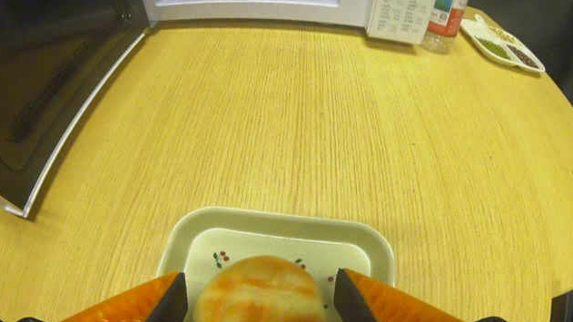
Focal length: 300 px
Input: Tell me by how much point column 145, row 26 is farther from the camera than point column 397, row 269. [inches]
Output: ~6.7 inches.
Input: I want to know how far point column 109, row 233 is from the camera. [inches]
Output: ~7.9 inches.
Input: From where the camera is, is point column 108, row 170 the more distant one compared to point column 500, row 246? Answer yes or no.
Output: Yes.
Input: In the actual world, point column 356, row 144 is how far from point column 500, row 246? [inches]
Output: ~6.6 inches.
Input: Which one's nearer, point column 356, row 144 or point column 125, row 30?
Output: Point column 356, row 144.
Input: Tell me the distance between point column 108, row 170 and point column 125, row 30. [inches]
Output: ~9.2 inches.
